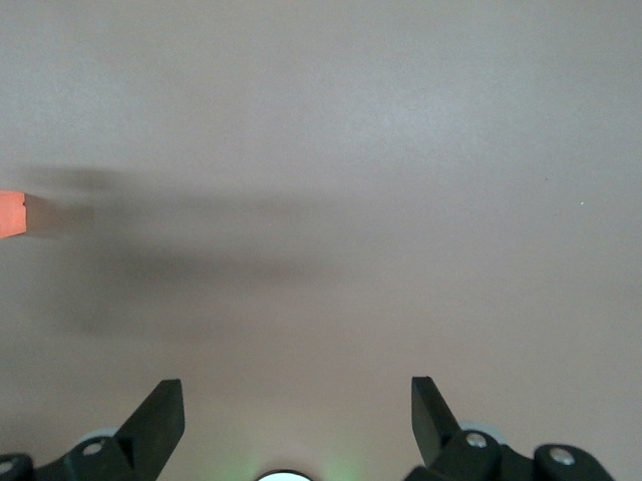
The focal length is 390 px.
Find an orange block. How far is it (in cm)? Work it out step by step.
Location: (12, 200)
Endpoints: (13, 191), (13, 234)
Size in the image = 234 - 191 = 43 px
Actual size ~ 6.6 cm
Depth = focal length * actual size / size in the image = 390 * 6.6 / 43 = 59.9 cm
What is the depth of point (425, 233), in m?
0.591
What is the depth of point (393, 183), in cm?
57.5
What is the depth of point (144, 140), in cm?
57.6
